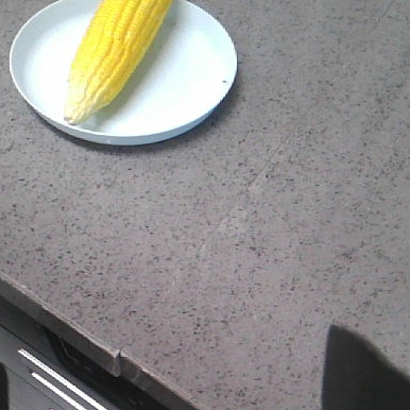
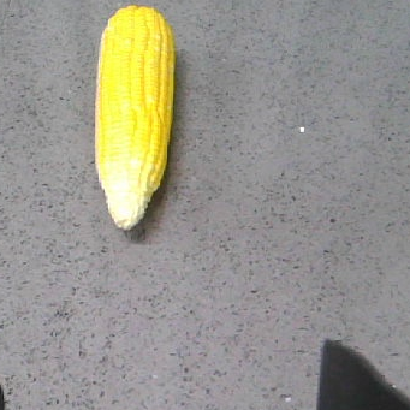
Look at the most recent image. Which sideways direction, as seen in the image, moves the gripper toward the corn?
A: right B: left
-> B: left
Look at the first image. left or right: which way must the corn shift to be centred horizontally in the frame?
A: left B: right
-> B: right
